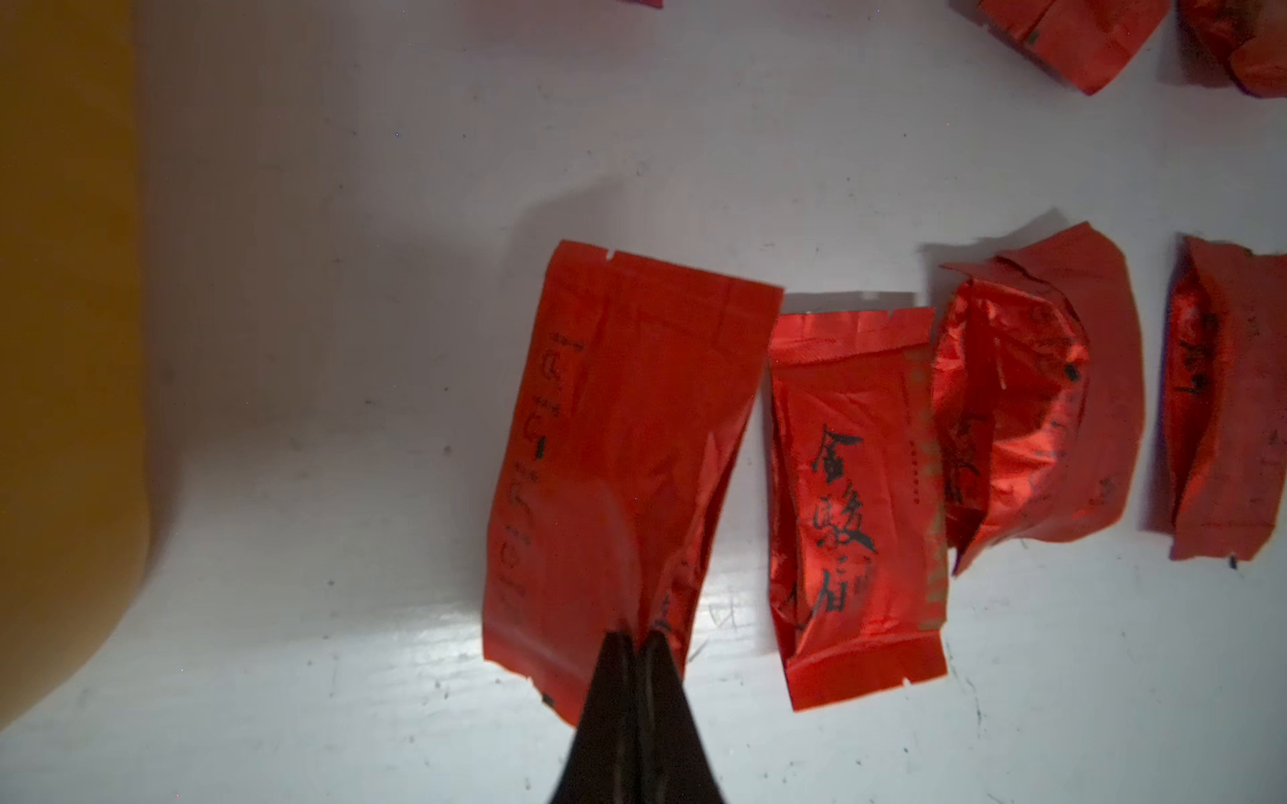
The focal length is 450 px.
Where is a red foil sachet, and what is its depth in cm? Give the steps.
Position in the image: (855, 509)
Endpoints: (845, 312), (864, 693)
Span in the image = sqrt((864 - 845)**2 + (693 - 312)**2) = 381 px
True span ~ 10.5 cm
Distance from the camera = focal length * true span / span in the image = 450 * 10.5 / 381 = 12.4 cm
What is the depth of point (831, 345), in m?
0.132
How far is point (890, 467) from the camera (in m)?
0.131
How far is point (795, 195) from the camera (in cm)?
13.2
